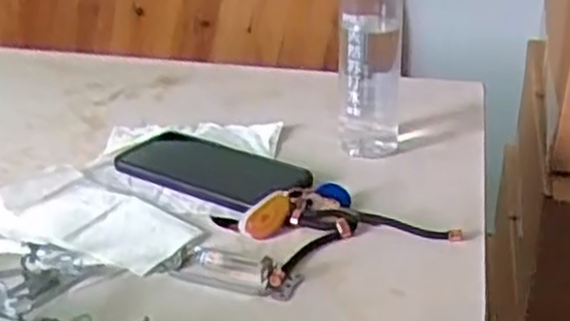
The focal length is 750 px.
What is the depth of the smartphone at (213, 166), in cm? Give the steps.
Edges: (145, 141), (306, 187)
Actual span across the view ≈ 14.7 cm
Span in pixels = √((306 − 145)² + (187 − 141)²) = 167 px
Depth = focal length × actual span ÷ span in pixels = 750 × 14.7 ÷ 167 = 66.0 cm
